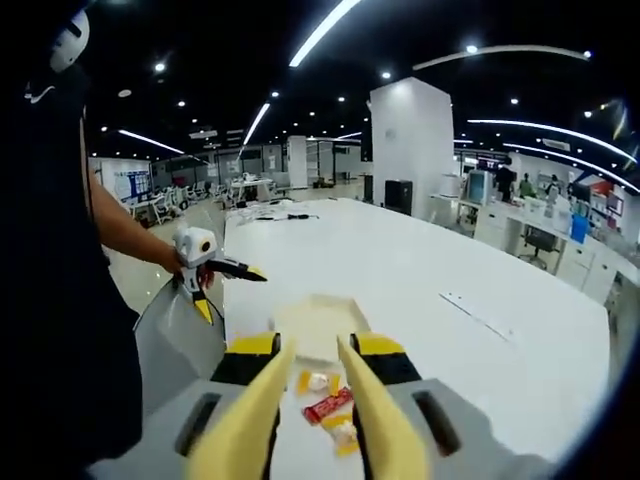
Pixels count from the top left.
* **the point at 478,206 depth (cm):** 185.2
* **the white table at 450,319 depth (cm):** 43.1
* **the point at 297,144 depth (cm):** 553.1
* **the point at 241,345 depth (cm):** 8.6
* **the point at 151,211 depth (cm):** 441.1
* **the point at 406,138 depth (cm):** 266.9
